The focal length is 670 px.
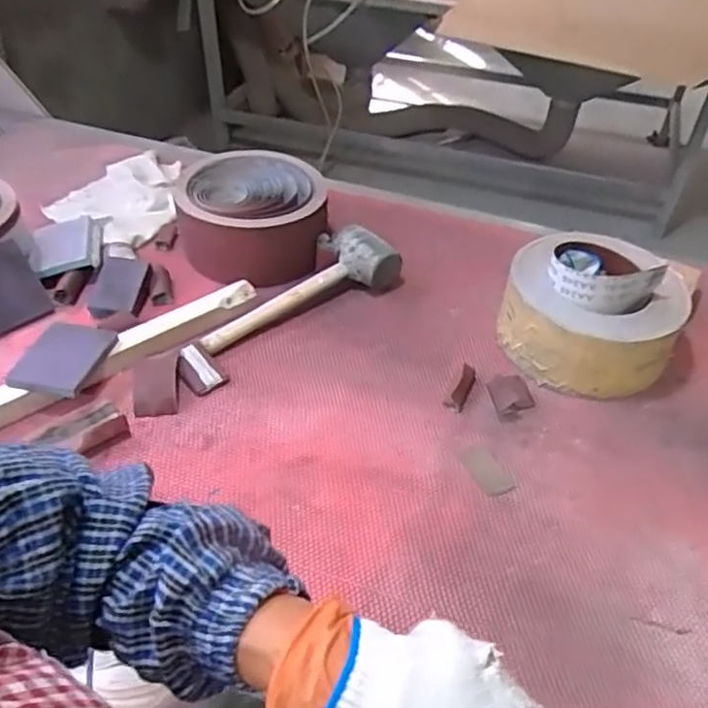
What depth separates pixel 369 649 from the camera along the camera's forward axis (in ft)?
1.022

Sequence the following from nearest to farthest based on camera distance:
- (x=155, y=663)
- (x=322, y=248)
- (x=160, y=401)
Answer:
1. (x=155, y=663)
2. (x=160, y=401)
3. (x=322, y=248)

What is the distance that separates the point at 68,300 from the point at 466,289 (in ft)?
2.128

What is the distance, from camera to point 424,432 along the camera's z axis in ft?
2.910

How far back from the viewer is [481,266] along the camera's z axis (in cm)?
116.2

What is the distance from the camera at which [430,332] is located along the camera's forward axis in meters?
1.041

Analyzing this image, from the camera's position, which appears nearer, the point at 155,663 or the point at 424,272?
the point at 155,663

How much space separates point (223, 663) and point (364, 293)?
2.749ft

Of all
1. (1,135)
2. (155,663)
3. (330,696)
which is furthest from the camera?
(1,135)

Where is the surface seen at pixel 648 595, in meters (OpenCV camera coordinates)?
(0.325, 0.266, 0.723)

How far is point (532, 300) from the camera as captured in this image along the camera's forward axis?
3.097ft

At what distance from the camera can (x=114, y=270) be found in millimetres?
1074

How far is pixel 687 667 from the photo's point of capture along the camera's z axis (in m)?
0.667

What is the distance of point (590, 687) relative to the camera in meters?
0.657

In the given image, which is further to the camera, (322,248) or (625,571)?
(322,248)

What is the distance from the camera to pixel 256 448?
2.881 ft

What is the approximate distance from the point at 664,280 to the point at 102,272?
0.851 m

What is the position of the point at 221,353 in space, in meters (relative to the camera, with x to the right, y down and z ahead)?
(-0.192, -0.001, 0.970)

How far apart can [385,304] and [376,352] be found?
0.450 feet

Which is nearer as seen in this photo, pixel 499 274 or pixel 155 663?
pixel 155 663

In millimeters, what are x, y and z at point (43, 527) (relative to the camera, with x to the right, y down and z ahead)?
(-154, 86, 333)

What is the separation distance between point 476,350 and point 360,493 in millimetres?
304

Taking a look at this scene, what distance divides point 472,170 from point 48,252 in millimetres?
2108
